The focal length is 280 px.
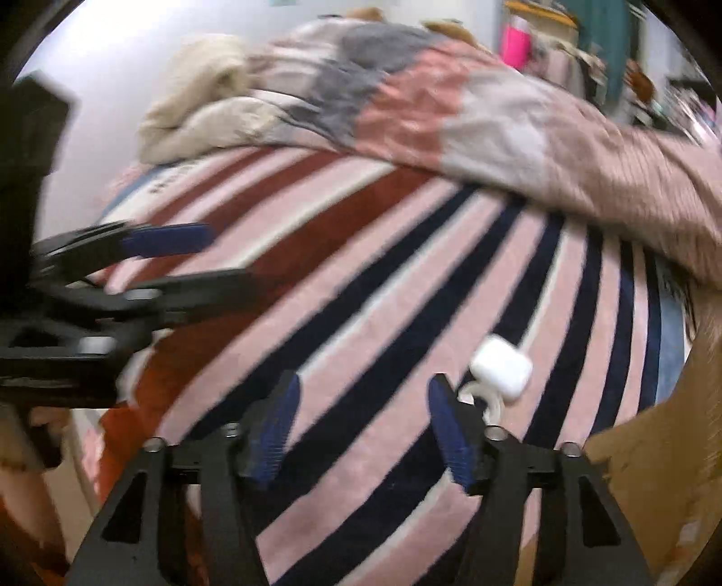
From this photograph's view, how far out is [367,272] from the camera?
0.273m

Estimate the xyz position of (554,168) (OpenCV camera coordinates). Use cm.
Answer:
(26.4, -19.0, 27.5)

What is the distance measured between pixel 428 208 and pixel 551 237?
17.7 centimetres

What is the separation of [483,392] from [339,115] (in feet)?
1.568

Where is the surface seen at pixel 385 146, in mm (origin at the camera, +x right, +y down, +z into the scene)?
(40, -261, 395)

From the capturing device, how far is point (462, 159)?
0.343m

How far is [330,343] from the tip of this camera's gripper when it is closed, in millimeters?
106

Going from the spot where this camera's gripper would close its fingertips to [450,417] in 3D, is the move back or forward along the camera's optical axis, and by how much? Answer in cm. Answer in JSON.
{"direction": "back", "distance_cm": 3.9}

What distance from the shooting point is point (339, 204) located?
338 millimetres

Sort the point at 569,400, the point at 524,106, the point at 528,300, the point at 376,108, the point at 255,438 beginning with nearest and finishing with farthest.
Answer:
the point at 255,438 → the point at 569,400 → the point at 528,300 → the point at 524,106 → the point at 376,108

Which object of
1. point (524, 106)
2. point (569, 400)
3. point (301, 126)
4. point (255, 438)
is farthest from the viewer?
point (301, 126)

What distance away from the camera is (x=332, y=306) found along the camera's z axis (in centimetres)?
25.2

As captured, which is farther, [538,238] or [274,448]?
[538,238]

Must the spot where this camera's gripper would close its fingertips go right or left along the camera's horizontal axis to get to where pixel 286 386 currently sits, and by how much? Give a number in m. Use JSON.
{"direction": "left", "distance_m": 0.031}

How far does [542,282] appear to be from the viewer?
0.259 metres

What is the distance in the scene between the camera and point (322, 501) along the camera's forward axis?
0.527ft

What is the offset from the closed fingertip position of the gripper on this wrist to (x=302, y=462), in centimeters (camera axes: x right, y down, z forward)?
(-4.3, 7.6, 4.8)

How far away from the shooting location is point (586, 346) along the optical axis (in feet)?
0.693

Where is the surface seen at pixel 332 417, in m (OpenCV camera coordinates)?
(-0.021, 0.082, 0.197)

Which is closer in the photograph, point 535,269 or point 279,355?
point 279,355

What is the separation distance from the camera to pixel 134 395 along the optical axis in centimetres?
20.3

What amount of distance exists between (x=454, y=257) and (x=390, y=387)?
0.513 feet

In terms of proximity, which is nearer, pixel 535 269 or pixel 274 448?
pixel 274 448

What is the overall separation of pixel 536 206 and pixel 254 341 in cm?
42.2

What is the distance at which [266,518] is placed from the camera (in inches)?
5.94

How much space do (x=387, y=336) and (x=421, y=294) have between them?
0.055 metres

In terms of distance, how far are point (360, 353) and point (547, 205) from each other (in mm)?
356
